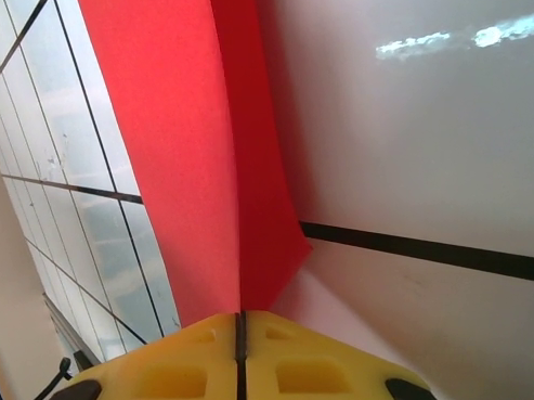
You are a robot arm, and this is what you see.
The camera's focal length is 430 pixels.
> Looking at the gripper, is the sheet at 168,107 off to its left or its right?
left
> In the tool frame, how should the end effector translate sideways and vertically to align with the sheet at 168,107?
left 0.021 metres, up 0.035 metres
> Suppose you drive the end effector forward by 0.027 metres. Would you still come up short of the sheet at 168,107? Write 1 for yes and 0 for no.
1
